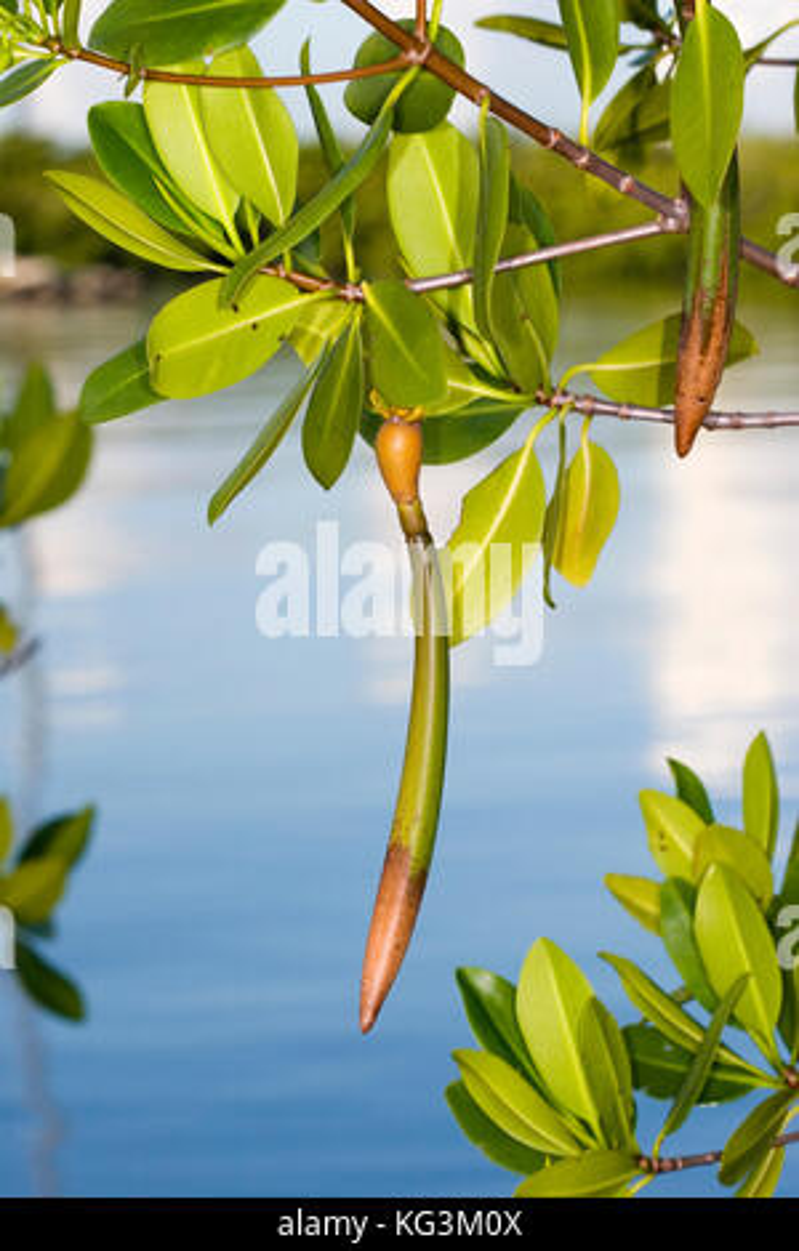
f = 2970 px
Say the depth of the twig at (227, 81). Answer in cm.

132.1 cm

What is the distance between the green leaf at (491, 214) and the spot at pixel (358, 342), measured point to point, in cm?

11.1 cm

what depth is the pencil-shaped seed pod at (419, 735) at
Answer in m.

1.238 m

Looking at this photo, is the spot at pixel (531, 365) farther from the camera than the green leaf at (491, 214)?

Yes

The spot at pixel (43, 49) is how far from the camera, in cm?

133.3 cm

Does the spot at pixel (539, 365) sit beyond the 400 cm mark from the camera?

No

